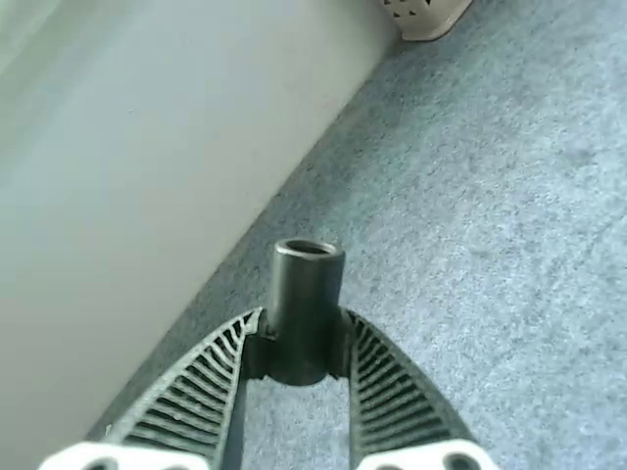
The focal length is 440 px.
What's the distance between point x=346, y=270 and point x=594, y=126?
[1] 282 millimetres
[2] 179 millimetres
[3] 113 millimetres
[4] 72 millimetres
2
Depth of point x=346, y=270 from the viewer?
[1] 1031 millimetres
[2] 702 millimetres
[3] 326 millimetres
[4] 478 millimetres
3
Depth-wise, point x=45, y=73 or point x=540, y=111: which comes first?
[1] point x=540, y=111
[2] point x=45, y=73
1
Is point x=10, y=178 out past 600 millimetres from the camera?
[1] No
[2] Yes
1
